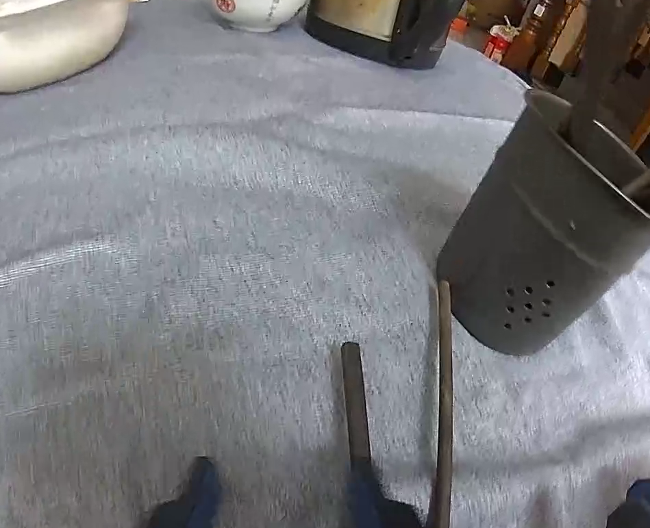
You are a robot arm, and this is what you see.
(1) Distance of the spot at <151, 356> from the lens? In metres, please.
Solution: 0.14 m.
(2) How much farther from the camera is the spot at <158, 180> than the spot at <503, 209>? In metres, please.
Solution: 0.05 m.
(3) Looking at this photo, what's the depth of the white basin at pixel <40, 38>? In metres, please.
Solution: 0.23 m.
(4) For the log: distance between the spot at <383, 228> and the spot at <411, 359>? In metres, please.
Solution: 0.08 m.
